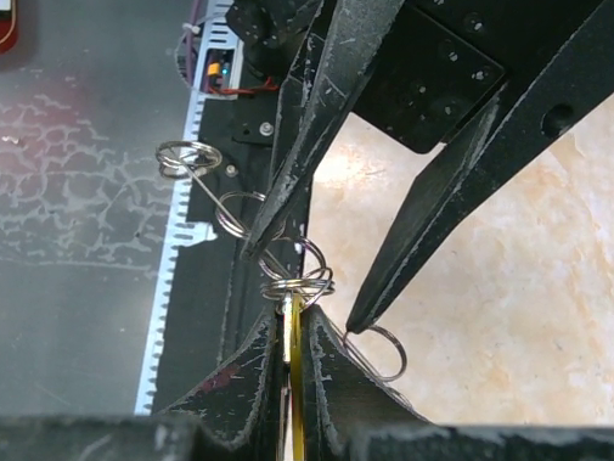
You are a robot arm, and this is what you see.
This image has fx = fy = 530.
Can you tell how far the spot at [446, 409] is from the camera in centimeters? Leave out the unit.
44.4
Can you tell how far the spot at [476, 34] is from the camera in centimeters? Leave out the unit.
15.7
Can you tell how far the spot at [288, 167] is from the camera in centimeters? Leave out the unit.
14.7
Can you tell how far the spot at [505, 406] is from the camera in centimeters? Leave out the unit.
44.3
